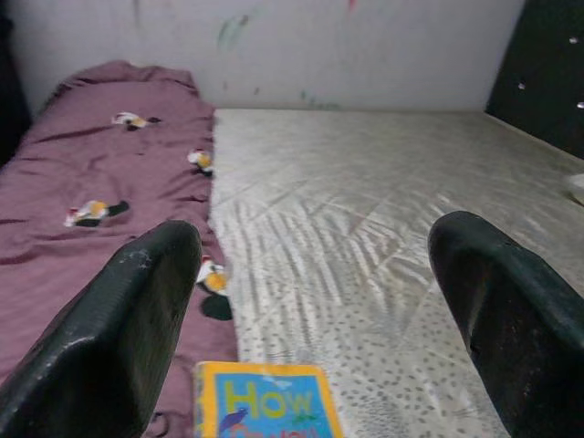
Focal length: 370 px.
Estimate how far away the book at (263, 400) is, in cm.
44.0
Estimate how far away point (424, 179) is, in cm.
100.9
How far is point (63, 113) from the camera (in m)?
1.02
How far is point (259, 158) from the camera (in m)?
1.03
